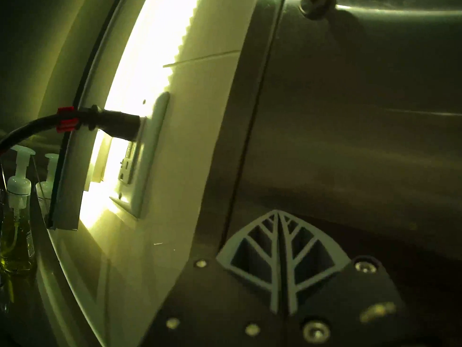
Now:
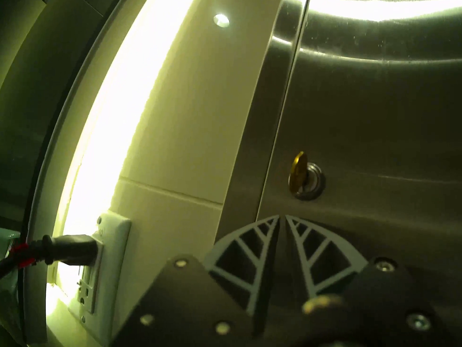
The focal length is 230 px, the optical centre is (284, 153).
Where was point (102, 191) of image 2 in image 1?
[148, 83]
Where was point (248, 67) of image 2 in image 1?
out of view
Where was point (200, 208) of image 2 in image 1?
[223, 62]
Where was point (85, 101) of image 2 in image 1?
[134, 10]
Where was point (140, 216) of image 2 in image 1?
[177, 88]
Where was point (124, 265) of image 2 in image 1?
[161, 133]
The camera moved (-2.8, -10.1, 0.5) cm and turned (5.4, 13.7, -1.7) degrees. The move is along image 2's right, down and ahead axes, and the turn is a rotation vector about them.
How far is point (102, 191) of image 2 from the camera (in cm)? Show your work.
Match in image 1: (148, 83)
Lens distortion: too large to triangulate
Depth: about 20.6 cm
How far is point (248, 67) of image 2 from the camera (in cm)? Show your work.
Match in image 1: out of view, so can't triangulate
Depth: about 19.6 cm
